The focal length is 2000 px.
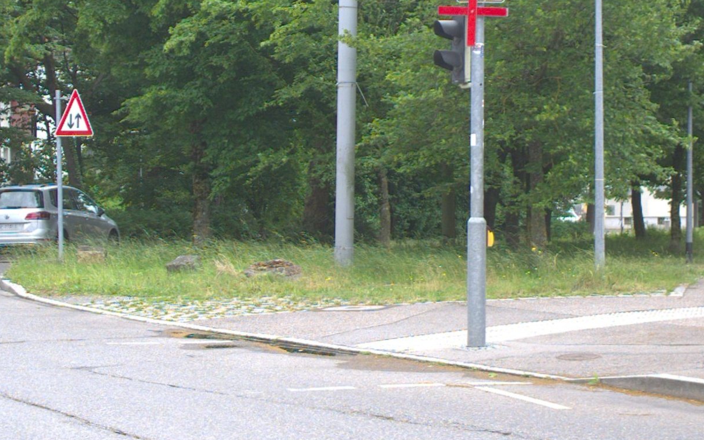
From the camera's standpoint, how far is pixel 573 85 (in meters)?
25.7

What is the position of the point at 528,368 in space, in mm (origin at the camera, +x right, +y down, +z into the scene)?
(1399, 1165, 15838)

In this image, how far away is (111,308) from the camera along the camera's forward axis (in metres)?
22.8

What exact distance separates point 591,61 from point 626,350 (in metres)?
10.5

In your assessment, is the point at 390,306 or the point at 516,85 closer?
the point at 390,306

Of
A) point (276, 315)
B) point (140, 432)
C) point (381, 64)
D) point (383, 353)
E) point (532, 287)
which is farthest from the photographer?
point (381, 64)

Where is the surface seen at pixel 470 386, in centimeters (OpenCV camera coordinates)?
(86, 121, 1463)

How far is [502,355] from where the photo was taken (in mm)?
16709

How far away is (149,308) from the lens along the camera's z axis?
73.5ft

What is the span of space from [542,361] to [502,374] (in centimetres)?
64

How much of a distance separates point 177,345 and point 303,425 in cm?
611

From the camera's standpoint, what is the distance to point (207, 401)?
13419mm

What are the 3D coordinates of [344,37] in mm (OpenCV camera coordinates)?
(-114, -2571, 28404)

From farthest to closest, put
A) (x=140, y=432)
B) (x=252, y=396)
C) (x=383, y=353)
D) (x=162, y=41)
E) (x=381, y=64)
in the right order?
(x=162, y=41) > (x=381, y=64) > (x=383, y=353) > (x=252, y=396) > (x=140, y=432)

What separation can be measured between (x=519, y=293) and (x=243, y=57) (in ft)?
35.4

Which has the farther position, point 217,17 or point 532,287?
point 217,17

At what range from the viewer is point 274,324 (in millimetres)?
19933

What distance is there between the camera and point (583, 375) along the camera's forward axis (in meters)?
15.3

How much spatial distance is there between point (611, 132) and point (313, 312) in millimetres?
6299

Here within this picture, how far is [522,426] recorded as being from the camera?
40.4 feet

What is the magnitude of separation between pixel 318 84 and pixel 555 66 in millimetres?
5509

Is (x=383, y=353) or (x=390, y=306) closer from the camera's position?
(x=383, y=353)

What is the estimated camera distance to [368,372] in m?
15.7
